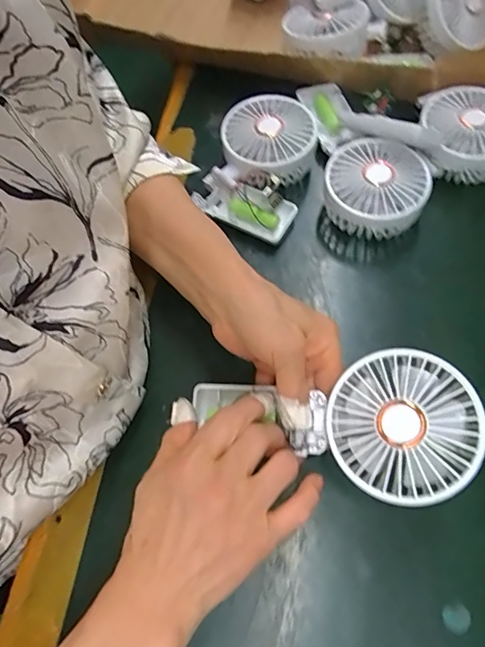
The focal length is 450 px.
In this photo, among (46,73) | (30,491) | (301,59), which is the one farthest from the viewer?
(301,59)

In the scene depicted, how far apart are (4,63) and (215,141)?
11.13 inches

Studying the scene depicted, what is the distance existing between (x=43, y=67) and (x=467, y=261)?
1.166ft

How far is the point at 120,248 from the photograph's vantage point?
28.2 cm

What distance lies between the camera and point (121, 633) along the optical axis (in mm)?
221

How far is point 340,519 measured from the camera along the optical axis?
1.005 feet

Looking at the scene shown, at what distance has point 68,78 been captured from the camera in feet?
0.744

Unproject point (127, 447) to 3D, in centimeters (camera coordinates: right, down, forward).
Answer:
(-8.7, 9.4, 34.0)

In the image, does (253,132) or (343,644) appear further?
(253,132)

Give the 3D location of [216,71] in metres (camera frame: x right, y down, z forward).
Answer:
(-0.029, -0.284, 0.508)

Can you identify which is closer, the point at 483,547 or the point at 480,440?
the point at 480,440

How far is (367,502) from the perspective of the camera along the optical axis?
0.307m

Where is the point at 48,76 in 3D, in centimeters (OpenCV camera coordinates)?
(-9.6, -12.3, 22.4)

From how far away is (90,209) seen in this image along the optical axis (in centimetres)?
25.6

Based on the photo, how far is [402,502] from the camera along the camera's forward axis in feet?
0.832

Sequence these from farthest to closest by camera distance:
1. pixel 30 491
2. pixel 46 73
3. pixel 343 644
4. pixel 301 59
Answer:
pixel 301 59
pixel 343 644
pixel 30 491
pixel 46 73

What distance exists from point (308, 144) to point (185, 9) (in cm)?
32.8

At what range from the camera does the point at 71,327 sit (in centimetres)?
27.0

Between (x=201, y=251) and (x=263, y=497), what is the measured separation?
0.163 m

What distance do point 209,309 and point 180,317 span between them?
0.273 ft

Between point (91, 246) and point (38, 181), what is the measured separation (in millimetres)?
54

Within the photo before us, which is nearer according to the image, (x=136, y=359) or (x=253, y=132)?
(x=136, y=359)

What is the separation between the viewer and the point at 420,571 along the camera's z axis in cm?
29.6
